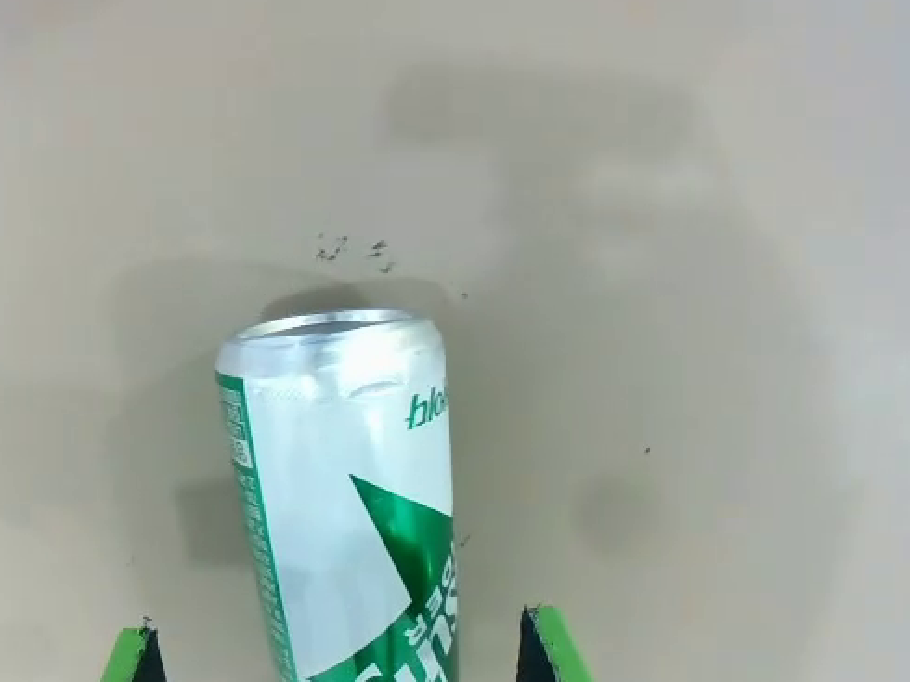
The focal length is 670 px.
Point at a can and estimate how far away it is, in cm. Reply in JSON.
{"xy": [333, 396], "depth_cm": 13.2}
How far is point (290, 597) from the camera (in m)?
0.15
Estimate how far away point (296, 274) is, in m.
0.17
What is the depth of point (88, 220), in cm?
17.0
